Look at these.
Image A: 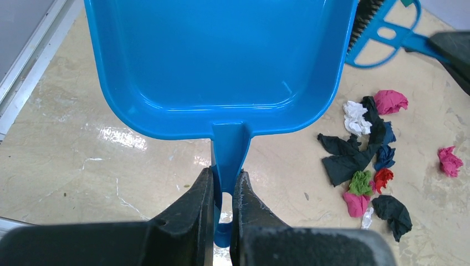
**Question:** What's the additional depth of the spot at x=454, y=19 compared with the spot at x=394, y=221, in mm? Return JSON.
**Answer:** {"value_mm": 191}

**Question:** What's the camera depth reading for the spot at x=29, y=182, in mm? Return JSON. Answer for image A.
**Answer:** {"value_mm": 292}

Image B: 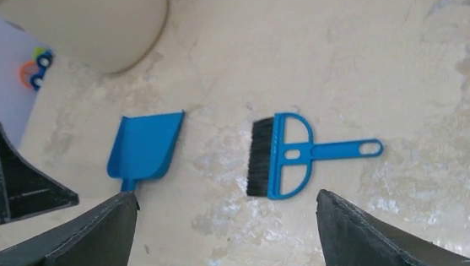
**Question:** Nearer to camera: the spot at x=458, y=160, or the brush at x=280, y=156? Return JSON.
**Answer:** {"value": "spot at x=458, y=160"}

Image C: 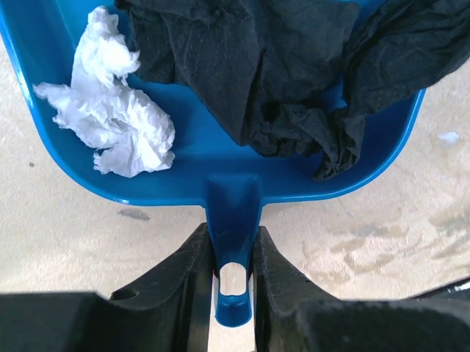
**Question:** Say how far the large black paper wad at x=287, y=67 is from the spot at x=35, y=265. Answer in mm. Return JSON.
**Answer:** {"value_mm": 163}

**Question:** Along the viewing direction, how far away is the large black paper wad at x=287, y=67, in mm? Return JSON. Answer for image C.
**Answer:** {"value_mm": 89}

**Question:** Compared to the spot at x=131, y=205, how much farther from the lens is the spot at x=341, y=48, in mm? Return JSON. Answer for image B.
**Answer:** {"value_mm": 314}

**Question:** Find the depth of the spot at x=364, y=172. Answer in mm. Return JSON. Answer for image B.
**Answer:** {"value_mm": 381}

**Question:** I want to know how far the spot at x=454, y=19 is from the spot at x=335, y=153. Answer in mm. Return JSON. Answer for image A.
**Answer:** {"value_mm": 564}

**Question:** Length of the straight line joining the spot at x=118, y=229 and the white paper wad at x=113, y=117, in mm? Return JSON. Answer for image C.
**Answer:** {"value_mm": 73}

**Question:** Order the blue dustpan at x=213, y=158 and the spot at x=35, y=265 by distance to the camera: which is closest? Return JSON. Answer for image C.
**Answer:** {"value": "blue dustpan at x=213, y=158"}

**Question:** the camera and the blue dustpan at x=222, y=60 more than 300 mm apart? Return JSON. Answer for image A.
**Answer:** {"value": false}

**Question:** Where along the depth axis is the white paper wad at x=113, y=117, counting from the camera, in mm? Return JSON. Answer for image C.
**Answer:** {"value_mm": 103}

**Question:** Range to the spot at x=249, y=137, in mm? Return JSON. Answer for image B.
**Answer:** {"value_mm": 472}

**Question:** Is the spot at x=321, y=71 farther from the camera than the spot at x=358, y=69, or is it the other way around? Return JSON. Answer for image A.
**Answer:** {"value": "spot at x=358, y=69"}

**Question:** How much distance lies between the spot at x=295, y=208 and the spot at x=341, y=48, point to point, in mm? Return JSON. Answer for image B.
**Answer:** {"value_mm": 202}

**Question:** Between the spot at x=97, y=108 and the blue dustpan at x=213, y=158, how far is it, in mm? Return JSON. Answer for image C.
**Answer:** {"value_mm": 46}

